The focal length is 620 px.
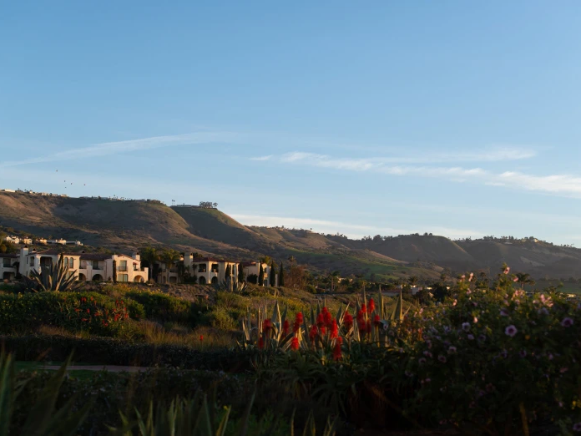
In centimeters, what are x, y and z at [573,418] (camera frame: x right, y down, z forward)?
(220, 157, 484)

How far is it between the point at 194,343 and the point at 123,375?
8265mm

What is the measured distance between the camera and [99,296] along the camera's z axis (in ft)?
72.6

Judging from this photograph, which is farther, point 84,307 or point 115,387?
point 84,307

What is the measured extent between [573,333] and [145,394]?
411 cm

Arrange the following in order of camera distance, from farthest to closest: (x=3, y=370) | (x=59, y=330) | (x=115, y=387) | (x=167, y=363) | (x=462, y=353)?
(x=59, y=330) → (x=167, y=363) → (x=115, y=387) → (x=462, y=353) → (x=3, y=370)

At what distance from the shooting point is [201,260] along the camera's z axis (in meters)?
69.3

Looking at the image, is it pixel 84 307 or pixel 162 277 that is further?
pixel 162 277

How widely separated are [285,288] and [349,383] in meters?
44.2

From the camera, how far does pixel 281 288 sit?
5070 centimetres

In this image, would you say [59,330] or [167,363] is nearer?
[167,363]

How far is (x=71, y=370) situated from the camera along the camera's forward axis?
1115 centimetres

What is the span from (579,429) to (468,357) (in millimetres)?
1094

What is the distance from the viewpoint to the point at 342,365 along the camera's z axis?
7.70 meters

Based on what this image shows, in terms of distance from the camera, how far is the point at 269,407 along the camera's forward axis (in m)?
6.54

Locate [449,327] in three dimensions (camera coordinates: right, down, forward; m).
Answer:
(1.52, 1.04, 5.94)

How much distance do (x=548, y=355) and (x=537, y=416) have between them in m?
1.44

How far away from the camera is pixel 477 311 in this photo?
6071 millimetres

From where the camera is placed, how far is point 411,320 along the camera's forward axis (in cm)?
734

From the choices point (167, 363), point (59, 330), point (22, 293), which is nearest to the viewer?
point (167, 363)

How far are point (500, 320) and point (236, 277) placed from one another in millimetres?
49758

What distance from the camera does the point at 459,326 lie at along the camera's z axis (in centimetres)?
620

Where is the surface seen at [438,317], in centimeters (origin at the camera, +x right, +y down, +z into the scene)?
(156, 105, 655)
